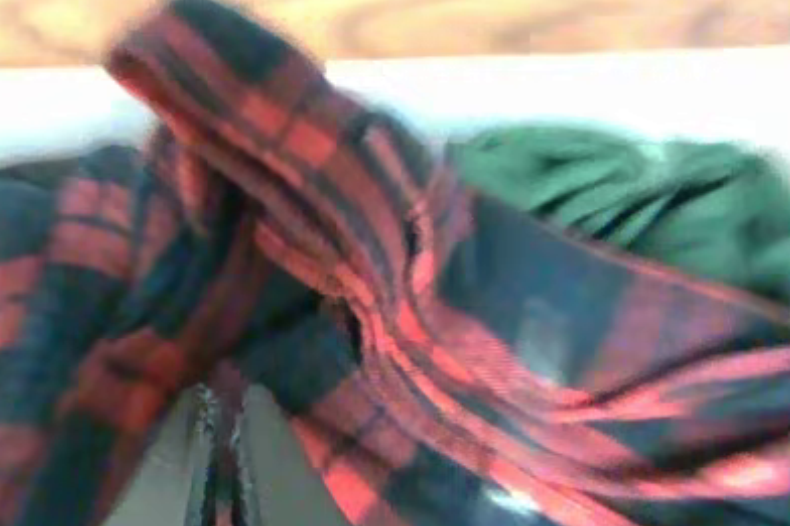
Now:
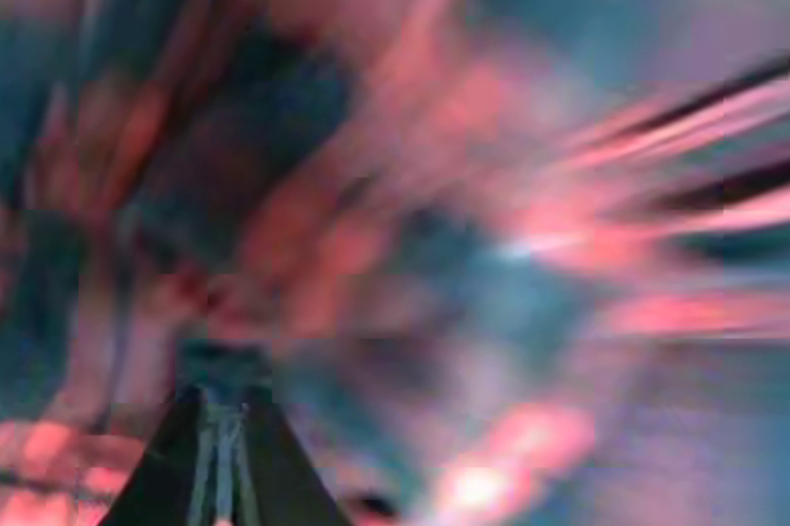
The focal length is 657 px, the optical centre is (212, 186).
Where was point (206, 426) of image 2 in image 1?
on the gripper
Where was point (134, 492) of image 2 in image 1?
on the gripper
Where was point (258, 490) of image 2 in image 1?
on the gripper
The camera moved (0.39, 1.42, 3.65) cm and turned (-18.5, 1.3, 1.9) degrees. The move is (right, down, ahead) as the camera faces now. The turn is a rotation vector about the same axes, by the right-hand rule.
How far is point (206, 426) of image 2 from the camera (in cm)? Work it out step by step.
Same point in image 1: it moves with the camera, so can't triangulate
Depth ~ 7.9 cm
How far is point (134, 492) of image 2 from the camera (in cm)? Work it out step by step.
Same point in image 1: it moves with the camera, so can't triangulate
Depth ~ 6.4 cm
